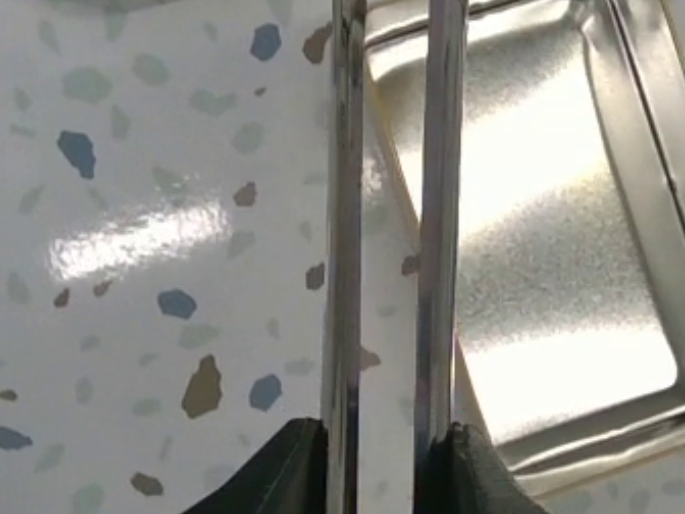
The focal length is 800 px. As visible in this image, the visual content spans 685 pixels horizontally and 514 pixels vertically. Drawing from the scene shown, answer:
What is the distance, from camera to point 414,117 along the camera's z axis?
335 millimetres

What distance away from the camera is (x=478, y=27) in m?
0.336

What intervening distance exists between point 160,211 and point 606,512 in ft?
0.747

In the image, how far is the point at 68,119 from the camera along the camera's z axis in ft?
1.117

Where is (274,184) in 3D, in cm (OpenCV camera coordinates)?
(-2.8, -3.0, 33.7)

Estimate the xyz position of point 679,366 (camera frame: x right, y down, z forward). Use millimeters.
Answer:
(145, 47, 326)

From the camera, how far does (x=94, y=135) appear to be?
0.340m

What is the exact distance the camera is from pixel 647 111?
1.091 feet

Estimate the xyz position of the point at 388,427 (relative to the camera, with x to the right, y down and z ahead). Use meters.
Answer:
(0.020, 0.072, 0.331)

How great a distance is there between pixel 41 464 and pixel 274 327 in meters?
0.110

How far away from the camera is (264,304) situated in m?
0.335

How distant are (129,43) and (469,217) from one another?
15.7cm

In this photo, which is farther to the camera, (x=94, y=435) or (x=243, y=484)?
(x=94, y=435)

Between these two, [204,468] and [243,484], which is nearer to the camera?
[243,484]

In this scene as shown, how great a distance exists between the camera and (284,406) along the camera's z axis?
1.091 ft

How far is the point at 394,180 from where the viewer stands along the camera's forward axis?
33.3cm

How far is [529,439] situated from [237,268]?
142 mm

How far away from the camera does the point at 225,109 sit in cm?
33.9

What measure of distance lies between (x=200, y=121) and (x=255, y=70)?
3.1 cm

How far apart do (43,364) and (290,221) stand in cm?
11.6
